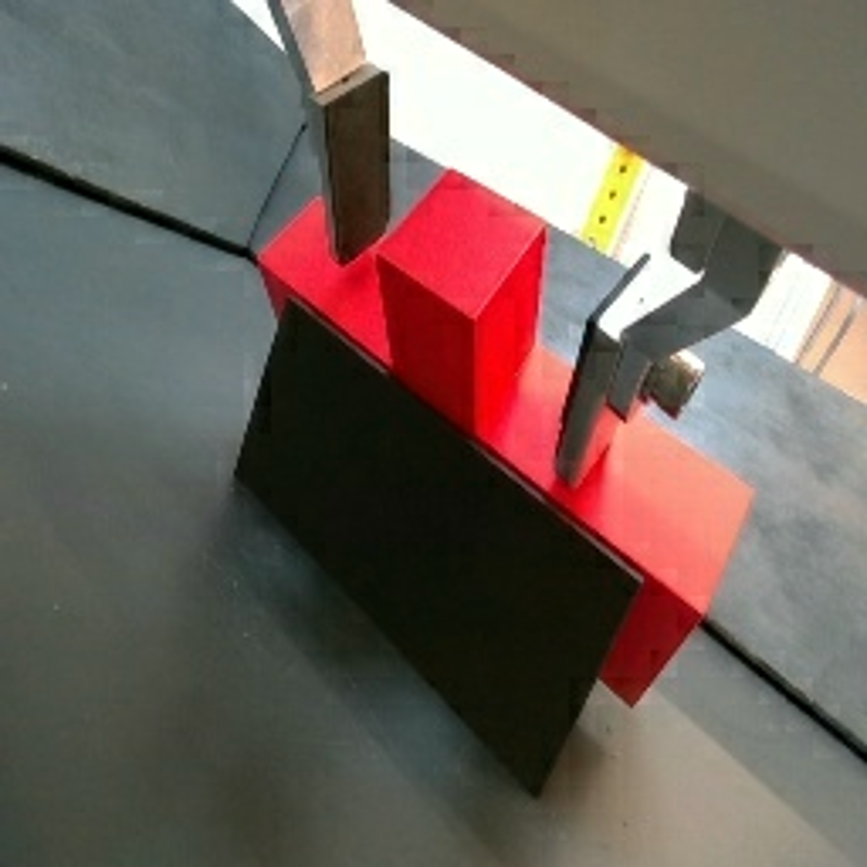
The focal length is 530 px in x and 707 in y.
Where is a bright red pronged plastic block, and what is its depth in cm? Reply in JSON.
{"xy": [462, 276], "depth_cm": 12.2}
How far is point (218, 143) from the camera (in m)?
0.477
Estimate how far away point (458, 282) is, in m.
0.122
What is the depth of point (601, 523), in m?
0.129
